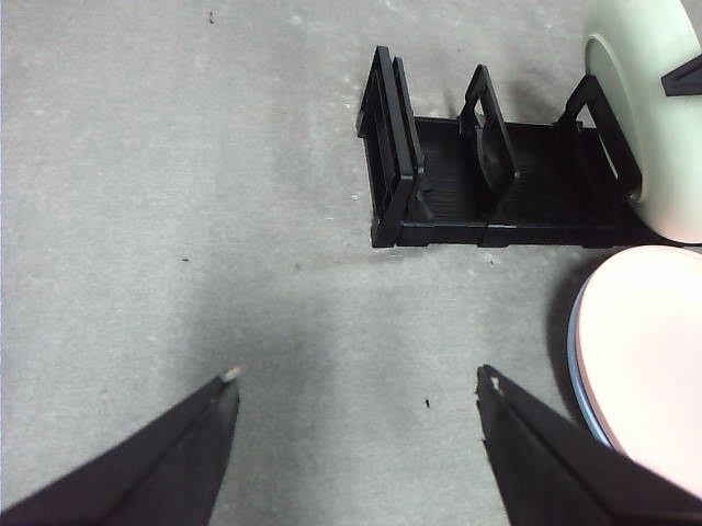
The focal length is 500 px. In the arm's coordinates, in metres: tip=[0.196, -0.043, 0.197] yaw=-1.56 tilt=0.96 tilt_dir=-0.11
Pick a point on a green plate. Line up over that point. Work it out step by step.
Green plate: pixel (642, 100)
Going straight down, the gripper lands at: (305, 502)
Error right in the image ≈ 0.173 m
Error up in the image ≈ 0.198 m
Image right, in the arm's axes = (cos(yaw), sin(yaw)) = (cos(-1.56), sin(-1.56)) = (0.011, -1.000)
Image up, in the arm's axes = (-sin(yaw), cos(yaw)) = (1.000, 0.011)
Move = error right * image right + error up * image up = 0.173 * (0.011, -1.000) + 0.198 * (1.000, 0.011) = (0.200, -0.171) m
Target = tip + move = (0.196, -0.043) + (0.200, -0.171) = (0.396, -0.214) m
Length of the move = sqrt(0.200^2 + (-0.171)^2) = 0.263 m
Lined up before moving (within 0.02 m)? 0.263 >= 0.02, so no
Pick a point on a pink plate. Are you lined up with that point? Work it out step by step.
Pink plate: pixel (646, 352)
Going straight down, the gripper lands at: (305, 502)
Error right in the image ≈ 0.237 m
Error up in the image ≈ 0.103 m
Image right, in the arm's axes = (cos(yaw), sin(yaw)) = (cos(-1.56), sin(-1.56)) = (0.011, -1.000)
Image up, in the arm's axes = (-sin(yaw), cos(yaw)) = (1.000, 0.011)
Move = error right * image right + error up * image up = 0.237 * (0.011, -1.000) + 0.103 * (1.000, 0.011) = (0.106, -0.236) m
Target = tip + move = (0.196, -0.043) + (0.106, -0.236) = (0.302, -0.279) m
Length of the move = sqrt(0.106^2 + (-0.236)^2) = 0.259 m
Lined up (within 0.02 m)? 0.259 >= 0.02, so no
